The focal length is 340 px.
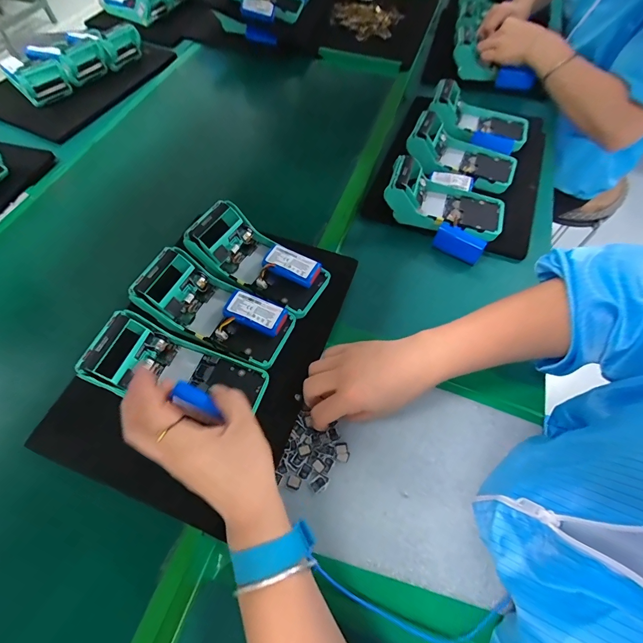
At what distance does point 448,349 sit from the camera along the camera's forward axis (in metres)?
0.334

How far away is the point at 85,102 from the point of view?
2.235ft

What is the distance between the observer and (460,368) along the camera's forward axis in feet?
1.079

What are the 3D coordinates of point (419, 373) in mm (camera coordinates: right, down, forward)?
(93, 49, 324)

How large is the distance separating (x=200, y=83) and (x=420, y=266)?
0.660 meters

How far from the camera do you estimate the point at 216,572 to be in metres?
0.319

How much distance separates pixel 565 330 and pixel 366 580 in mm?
289

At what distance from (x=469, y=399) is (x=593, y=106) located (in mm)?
574

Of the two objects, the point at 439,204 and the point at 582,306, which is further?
the point at 439,204

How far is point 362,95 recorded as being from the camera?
729 mm

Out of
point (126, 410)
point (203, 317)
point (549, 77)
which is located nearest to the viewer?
point (126, 410)

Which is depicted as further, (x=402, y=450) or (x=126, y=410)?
(x=402, y=450)

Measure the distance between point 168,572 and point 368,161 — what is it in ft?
2.042

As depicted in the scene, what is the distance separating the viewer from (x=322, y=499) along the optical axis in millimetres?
339

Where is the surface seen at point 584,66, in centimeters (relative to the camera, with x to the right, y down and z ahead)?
(44.6, -43.3, 58.1)

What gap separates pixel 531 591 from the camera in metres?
0.206

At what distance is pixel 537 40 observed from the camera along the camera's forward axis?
0.621 meters

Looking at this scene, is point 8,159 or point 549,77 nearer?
point 8,159

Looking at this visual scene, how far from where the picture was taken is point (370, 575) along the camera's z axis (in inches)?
12.32

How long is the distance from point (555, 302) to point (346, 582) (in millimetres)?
318

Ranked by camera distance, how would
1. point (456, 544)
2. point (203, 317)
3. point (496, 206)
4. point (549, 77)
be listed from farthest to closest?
point (549, 77)
point (496, 206)
point (203, 317)
point (456, 544)

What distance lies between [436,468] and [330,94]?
2.626 ft

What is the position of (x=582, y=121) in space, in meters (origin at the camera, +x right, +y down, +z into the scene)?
(0.471, -0.360, 0.618)
